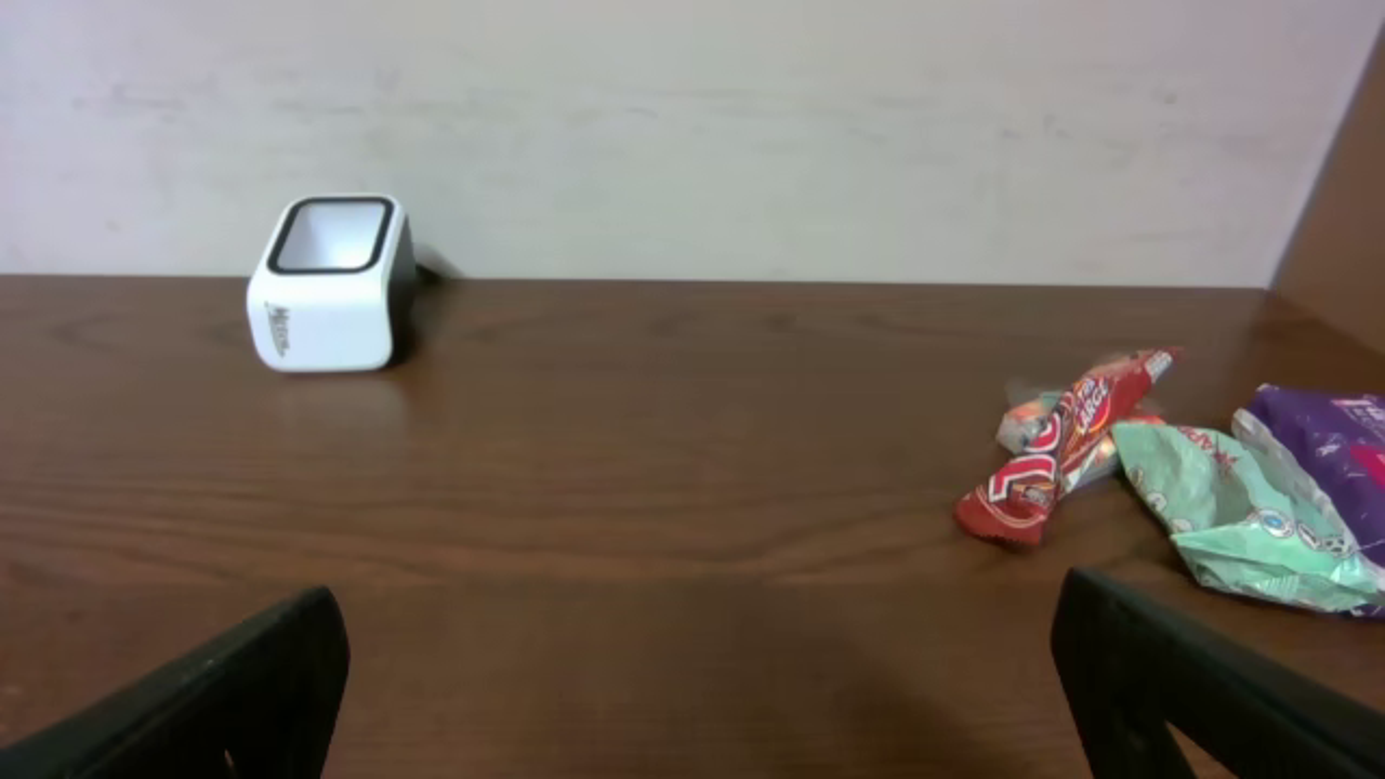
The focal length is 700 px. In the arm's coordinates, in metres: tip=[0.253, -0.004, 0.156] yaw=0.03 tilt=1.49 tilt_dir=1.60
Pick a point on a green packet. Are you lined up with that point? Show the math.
Green packet: at (1267, 550)
Going straight down, the gripper lands: below the image
Offset right in the image ≈ 0.249 m
Offset up in the image ≈ 0.162 m
Image right, in the arm's axes = (cos(yaw), sin(yaw)) = (cos(0.03), sin(0.03)) = (1.000, 0.030)
Image up, in the arm's axes = (-sin(yaw), cos(yaw)) = (-0.030, 1.000)
Move = offset right × image right + offset up × image up = 0.249 × (1.000, 0.030) + 0.162 × (-0.030, 1.000) = (0.244, 0.169) m
Goal = tip + move = (0.253, -0.004) + (0.244, 0.169) = (0.497, 0.165) m
Distance to move = √(0.244² + 0.169²) = 0.297 m
Lined up (within 0.02 m)? 0.297 ≥ 0.02, so no
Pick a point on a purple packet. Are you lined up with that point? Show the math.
Purple packet: at (1325, 425)
Going straight down, the gripper lands: below the image
Offset right in the image ≈ 0.325 m
Offset up in the image ≈ 0.236 m
Image right, in the arm's axes = (cos(yaw), sin(yaw)) = (cos(0.03), sin(0.03)) = (1.000, 0.030)
Image up, in the arm's axes = (-sin(yaw), cos(yaw)) = (-0.030, 1.000)
Move = offset right × image right + offset up × image up = 0.325 × (1.000, 0.030) + 0.236 × (-0.030, 1.000) = (0.318, 0.246) m
Goal = tip + move = (0.253, -0.004) + (0.318, 0.246) = (0.571, 0.242) m
Distance to move = √(0.318² + 0.246²) = 0.402 m
Lined up (within 0.02 m)? 0.402 ≥ 0.02, so no
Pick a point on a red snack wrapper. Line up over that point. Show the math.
Red snack wrapper: at (1003, 511)
Going straight down, the gripper lands: below the image
Offset right in the image ≈ 0.152 m
Offset up in the image ≈ 0.199 m
Image right, in the arm's axes = (cos(yaw), sin(yaw)) = (cos(0.03), sin(0.03)) = (1.000, 0.030)
Image up, in the arm's axes = (-sin(yaw), cos(yaw)) = (-0.030, 1.000)
Move = offset right × image right + offset up × image up = 0.152 × (1.000, 0.030) + 0.199 × (-0.030, 1.000) = (0.146, 0.204) m
Goal = tip + move = (0.253, -0.004) + (0.146, 0.204) = (0.399, 0.200) m
Distance to move = √(0.146² + 0.204²) = 0.251 m
Lined up already (within 0.02 m)? 0.251 ≥ 0.02, so no
